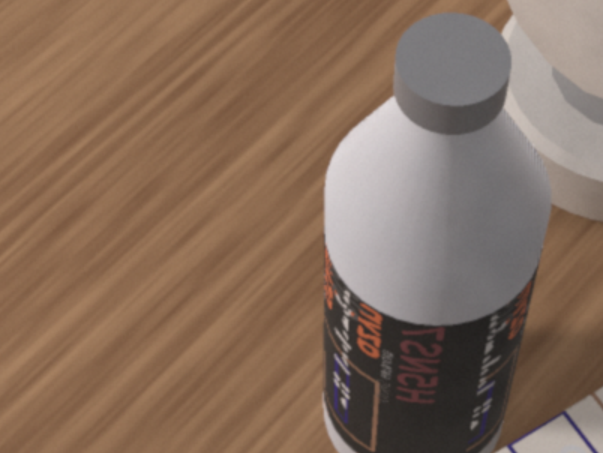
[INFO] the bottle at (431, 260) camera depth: 453 millimetres
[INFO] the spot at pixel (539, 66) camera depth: 636 millimetres
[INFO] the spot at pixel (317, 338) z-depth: 614 millimetres
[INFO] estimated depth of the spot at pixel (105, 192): 649 millimetres
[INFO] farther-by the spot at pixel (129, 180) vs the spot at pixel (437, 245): 201 millimetres
